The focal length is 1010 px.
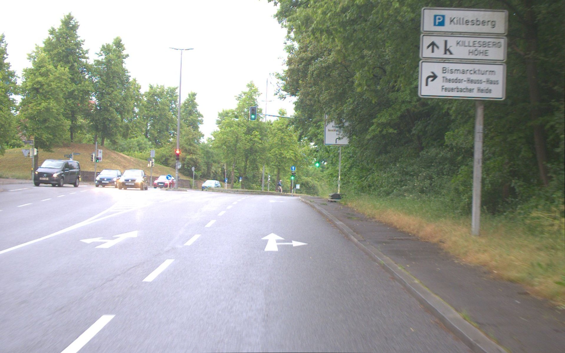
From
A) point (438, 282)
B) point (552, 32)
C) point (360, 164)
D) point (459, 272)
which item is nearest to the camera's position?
point (438, 282)

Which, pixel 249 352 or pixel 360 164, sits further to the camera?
pixel 360 164

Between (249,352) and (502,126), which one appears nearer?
(249,352)

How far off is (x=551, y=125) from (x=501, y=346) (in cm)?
1145

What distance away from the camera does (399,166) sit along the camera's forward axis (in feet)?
122

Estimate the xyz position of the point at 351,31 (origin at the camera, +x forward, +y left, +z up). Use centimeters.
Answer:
(1929, -135, 269)

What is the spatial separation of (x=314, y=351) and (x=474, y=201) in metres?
16.4

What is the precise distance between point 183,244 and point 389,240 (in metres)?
3.96

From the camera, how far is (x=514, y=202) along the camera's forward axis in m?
24.8

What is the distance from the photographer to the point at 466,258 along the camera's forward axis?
15.3 meters

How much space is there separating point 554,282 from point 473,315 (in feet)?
8.40

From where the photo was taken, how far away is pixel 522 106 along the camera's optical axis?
2101 centimetres

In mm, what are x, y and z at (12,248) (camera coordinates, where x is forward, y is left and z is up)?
(17330, 4609, -1295)

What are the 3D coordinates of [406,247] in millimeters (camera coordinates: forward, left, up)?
(17729, -2212, -1304)

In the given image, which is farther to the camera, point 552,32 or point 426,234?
point 426,234

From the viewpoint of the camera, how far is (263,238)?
20.7 m

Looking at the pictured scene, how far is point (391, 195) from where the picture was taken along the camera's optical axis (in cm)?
3340

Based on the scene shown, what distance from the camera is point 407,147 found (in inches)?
1482

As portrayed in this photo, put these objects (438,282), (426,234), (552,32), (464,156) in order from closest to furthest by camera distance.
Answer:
1. (438,282)
2. (552,32)
3. (426,234)
4. (464,156)

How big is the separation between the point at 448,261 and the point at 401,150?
20.6m

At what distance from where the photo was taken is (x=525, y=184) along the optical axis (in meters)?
21.3

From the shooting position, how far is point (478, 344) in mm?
8164

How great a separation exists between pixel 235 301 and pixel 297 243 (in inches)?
329
